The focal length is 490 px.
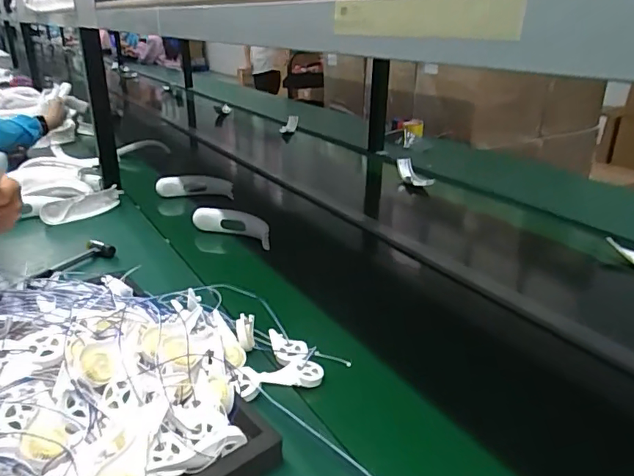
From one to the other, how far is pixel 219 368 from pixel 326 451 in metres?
0.15

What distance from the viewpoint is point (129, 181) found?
1641 millimetres

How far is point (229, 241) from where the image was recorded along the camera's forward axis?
1.07m

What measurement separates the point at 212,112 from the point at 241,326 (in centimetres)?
197.2

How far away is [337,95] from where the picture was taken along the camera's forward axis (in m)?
2.85

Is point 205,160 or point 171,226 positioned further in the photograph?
point 205,160

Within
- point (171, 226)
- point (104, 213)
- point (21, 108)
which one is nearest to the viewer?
point (104, 213)

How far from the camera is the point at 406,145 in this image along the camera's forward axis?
5.797ft

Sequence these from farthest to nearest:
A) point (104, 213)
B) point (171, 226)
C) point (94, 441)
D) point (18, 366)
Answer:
point (171, 226), point (104, 213), point (18, 366), point (94, 441)

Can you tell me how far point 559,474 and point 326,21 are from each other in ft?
4.54

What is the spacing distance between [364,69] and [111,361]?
90.50 inches

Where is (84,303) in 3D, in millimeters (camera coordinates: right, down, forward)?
(-296, 84, 628)

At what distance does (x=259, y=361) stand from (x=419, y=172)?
1.05 metres

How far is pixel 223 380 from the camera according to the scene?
552 mm

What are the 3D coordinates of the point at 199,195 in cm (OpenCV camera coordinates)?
(-30.6, -11.0, 129.0)

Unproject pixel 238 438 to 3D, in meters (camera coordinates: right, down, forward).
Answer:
(-0.077, 0.195, 0.481)

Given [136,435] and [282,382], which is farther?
[282,382]

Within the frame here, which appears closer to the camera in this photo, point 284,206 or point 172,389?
point 172,389

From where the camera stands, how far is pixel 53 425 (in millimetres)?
475

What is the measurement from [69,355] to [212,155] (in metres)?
1.41

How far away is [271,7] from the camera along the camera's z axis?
468mm

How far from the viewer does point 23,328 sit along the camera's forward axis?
0.54m

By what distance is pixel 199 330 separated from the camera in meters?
0.62
